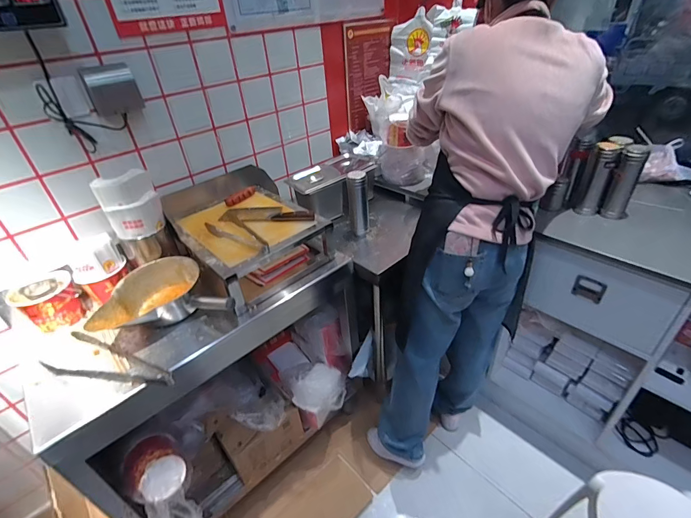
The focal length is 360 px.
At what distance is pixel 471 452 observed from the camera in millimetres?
1350

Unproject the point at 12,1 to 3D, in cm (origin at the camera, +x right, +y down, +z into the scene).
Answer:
(-62.6, -48.5, 67.3)

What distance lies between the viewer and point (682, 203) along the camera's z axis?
3.639ft

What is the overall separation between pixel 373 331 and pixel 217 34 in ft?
3.411

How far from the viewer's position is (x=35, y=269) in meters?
0.939

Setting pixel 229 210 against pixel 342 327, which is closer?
pixel 229 210

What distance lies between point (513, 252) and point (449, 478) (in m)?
0.891

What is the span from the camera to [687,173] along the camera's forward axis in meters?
1.132

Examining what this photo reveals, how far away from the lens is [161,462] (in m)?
0.852

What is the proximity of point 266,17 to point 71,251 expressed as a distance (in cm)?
88.5

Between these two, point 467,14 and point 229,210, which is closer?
point 229,210

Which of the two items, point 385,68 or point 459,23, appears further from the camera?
point 385,68

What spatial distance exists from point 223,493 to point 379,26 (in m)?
1.720

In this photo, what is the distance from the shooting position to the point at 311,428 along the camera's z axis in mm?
1225

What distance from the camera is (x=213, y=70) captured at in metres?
1.048

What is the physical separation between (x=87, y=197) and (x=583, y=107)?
1285mm

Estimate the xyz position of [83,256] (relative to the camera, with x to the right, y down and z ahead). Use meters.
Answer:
(-0.734, -0.007, 1.002)

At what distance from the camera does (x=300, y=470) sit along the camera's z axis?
1310mm

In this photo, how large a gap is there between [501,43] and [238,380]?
1.125 meters

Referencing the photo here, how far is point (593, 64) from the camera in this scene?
0.789m

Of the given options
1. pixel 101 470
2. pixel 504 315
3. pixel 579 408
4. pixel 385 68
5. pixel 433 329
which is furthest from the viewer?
pixel 385 68

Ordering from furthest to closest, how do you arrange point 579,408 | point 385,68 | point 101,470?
point 385,68, point 579,408, point 101,470

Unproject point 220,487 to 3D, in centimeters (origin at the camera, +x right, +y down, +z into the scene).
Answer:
(-39.5, 71.9, 112.8)
